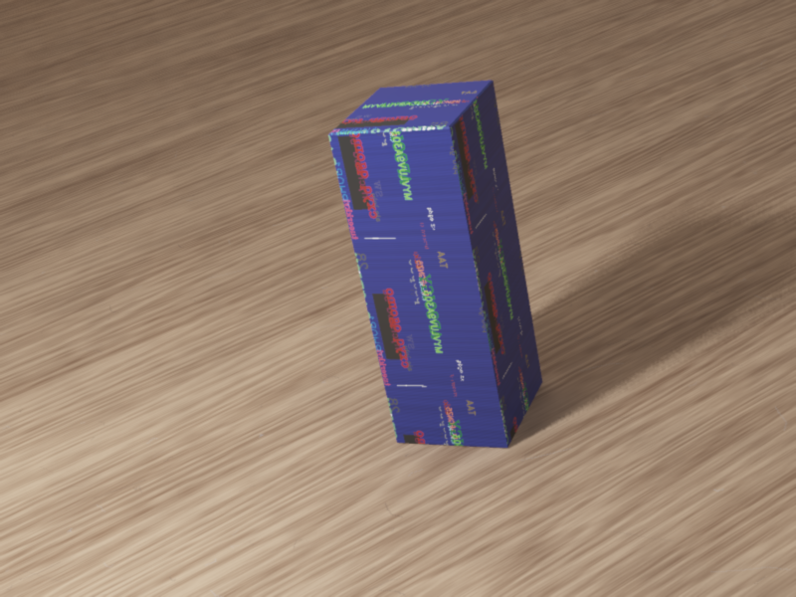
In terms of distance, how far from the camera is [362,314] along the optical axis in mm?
941

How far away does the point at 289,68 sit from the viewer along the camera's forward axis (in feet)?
5.190

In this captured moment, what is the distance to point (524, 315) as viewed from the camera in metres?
0.776

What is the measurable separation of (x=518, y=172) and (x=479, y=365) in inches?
16.97

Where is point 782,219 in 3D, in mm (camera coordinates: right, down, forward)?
(274, -56, 951)

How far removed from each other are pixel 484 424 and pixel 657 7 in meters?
0.900

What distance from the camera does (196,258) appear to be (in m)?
1.096

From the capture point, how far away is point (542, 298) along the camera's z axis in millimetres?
911

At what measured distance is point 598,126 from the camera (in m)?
1.196

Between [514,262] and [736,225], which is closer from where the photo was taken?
[514,262]

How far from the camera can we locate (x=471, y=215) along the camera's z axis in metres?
0.696

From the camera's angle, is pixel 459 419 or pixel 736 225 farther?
pixel 736 225

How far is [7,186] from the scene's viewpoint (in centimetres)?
137.2

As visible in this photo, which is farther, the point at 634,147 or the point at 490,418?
the point at 634,147

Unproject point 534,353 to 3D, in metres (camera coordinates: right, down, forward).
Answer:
(0.081, 0.033, 0.793)

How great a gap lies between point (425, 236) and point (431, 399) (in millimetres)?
103

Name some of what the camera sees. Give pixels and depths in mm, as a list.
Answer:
- box (440, 261): 707 mm

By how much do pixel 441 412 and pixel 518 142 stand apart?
496 millimetres
